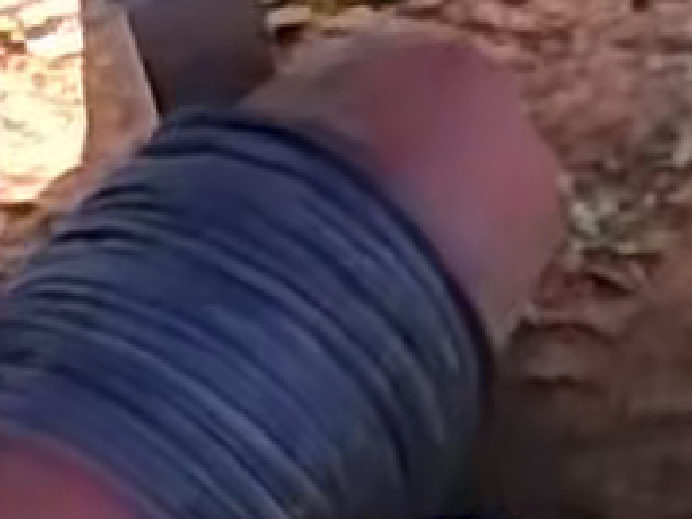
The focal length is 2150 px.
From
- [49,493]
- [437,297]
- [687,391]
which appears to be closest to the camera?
[49,493]

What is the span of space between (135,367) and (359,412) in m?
0.05

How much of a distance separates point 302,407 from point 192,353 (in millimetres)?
24

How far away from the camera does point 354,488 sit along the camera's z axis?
1.376 feet

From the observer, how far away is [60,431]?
395mm

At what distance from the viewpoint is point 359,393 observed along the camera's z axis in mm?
427

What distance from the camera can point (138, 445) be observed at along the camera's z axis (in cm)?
39.7

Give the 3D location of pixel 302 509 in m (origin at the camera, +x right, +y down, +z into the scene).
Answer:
(-0.008, 0.048, 0.409)

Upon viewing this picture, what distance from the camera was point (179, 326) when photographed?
1.362ft

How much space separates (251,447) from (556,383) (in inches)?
5.15

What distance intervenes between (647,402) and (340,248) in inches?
4.41

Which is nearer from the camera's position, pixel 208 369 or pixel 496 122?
pixel 208 369

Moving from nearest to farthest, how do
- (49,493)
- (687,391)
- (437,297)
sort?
1. (49,493)
2. (437,297)
3. (687,391)

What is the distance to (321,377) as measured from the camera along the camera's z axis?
42.3 cm

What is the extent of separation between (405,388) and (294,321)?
27 millimetres

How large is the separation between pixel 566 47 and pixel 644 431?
0.12 meters

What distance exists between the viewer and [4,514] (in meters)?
0.40

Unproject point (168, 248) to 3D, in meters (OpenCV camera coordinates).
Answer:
(-0.035, -0.002, 0.429)

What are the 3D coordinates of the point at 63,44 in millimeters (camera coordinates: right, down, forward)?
(-81, -62, 619)

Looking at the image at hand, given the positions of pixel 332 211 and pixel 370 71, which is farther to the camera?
pixel 370 71

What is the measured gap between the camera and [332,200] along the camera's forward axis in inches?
17.32

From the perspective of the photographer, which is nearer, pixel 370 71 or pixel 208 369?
pixel 208 369

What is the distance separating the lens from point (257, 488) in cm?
40.3
